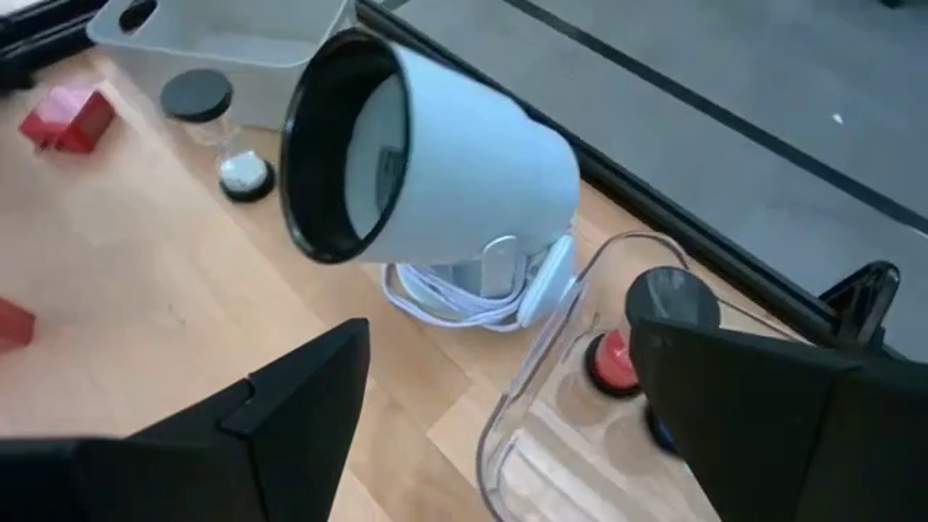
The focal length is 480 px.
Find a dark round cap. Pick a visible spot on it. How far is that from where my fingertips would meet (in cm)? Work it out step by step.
Where the fingertips would meet: at (507, 340), depth: about 10.9 cm
Dark round cap: at (197, 89), depth: about 32.3 cm
Forward = object depth - fingertip depth = 32.3 - 10.9 = 21.4 cm
Right of the fingertips: about -19.2 cm
Down from the fingertips: about -13.6 cm
Total distance = sqrt(forward^2 + right^2 + down^2) = sqrt(21.4^2 + (-19.2)^2 + (-13.6)^2) = 31.8 cm
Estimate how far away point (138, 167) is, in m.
0.415
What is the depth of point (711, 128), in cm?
163.5
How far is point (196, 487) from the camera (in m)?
0.050
